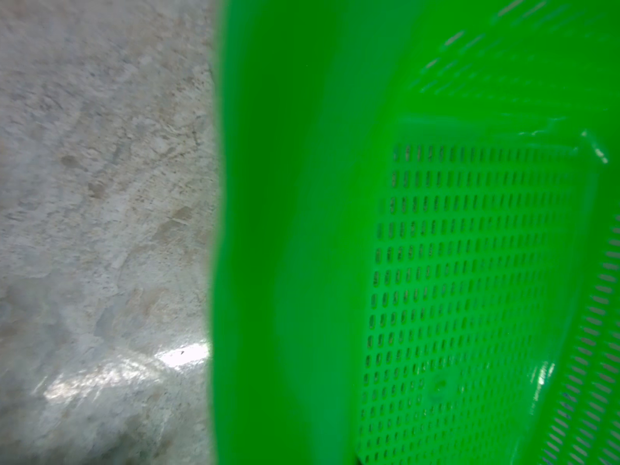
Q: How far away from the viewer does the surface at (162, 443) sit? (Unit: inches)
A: 5.5 inches
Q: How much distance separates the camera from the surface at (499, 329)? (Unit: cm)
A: 20.2 centimetres
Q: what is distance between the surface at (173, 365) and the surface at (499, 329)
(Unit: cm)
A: 22.3 centimetres
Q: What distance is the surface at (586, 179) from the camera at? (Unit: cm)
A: 19.0 centimetres
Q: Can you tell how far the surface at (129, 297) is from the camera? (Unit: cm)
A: 11.7 centimetres
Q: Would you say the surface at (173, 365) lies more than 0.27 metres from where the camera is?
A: no
